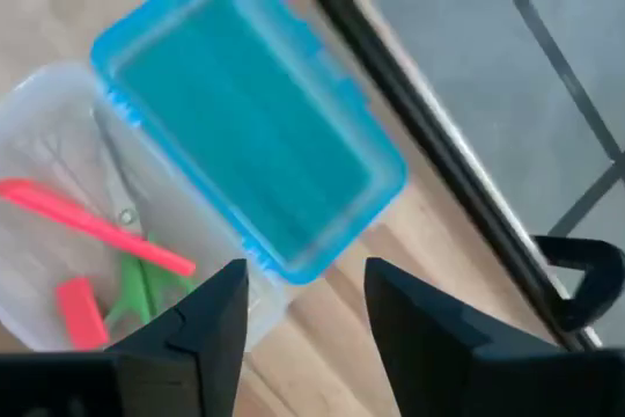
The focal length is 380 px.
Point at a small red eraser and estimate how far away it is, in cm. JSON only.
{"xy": [79, 312], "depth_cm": 25.0}
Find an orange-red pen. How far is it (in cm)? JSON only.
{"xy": [89, 222], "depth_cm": 24.9}
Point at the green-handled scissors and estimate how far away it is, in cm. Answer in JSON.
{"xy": [134, 284], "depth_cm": 25.7}
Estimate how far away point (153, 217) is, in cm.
26.9
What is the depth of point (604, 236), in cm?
150.4
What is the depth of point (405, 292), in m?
0.081
